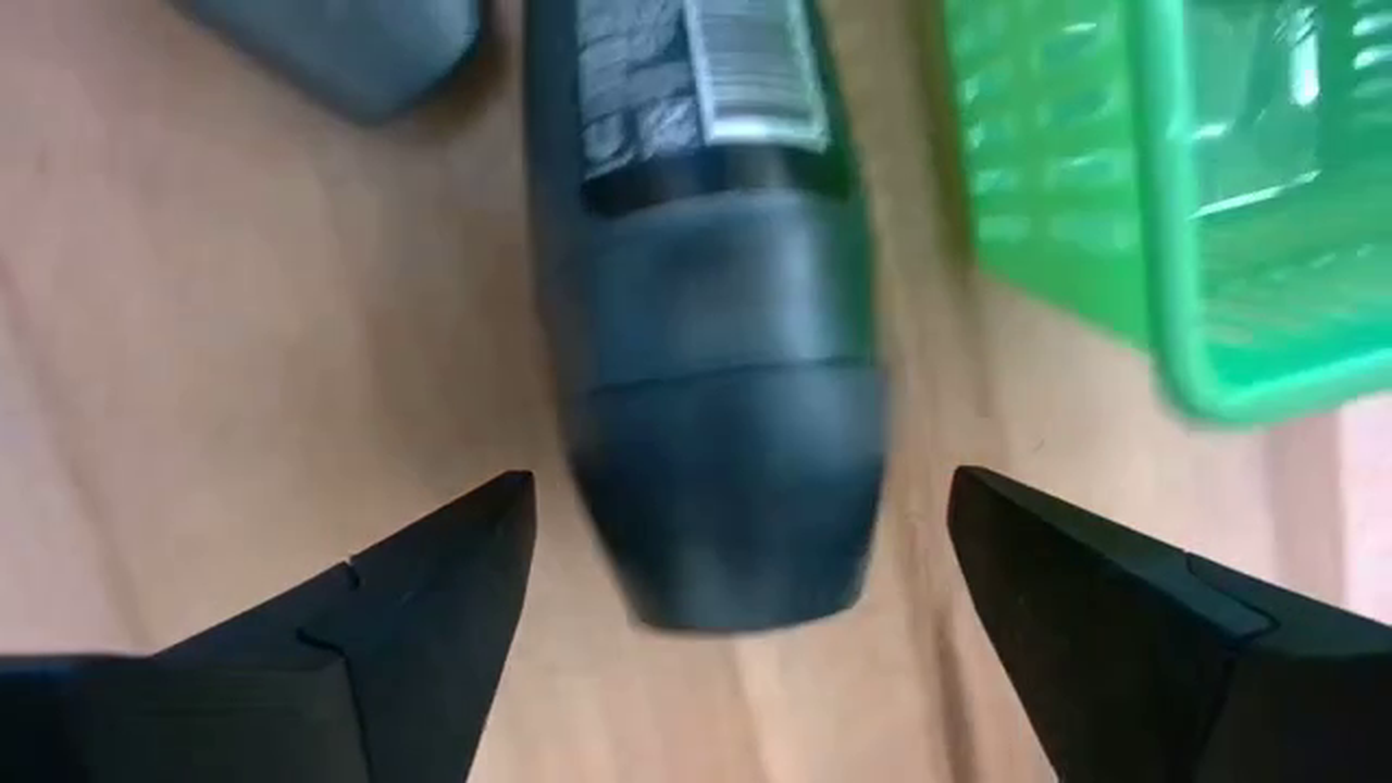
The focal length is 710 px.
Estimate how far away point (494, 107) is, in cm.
10.5
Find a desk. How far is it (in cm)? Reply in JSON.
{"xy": [196, 392], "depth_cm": 10.6}
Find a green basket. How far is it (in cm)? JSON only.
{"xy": [1153, 196], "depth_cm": 6.7}
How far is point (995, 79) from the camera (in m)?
0.098
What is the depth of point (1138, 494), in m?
0.138
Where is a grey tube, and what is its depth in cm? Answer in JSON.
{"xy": [707, 327], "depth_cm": 7.7}
